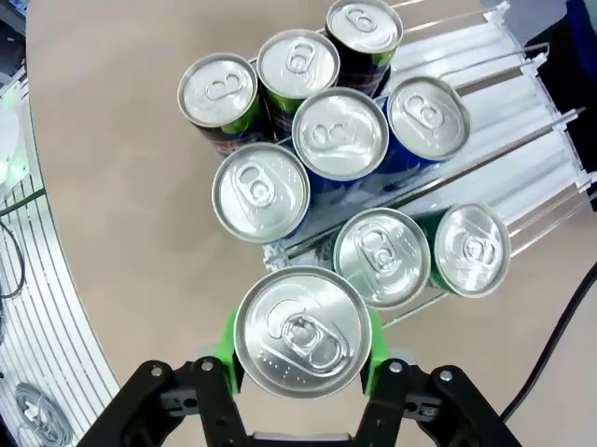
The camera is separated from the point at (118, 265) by 32.1 cm.
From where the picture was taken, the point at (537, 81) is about 29.9 cm away.
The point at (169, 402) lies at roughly 9.6 cm from the camera.
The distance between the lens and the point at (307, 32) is 19.1 cm.
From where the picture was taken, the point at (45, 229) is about 46.6 cm away.
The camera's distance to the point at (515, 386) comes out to 29.4 cm.
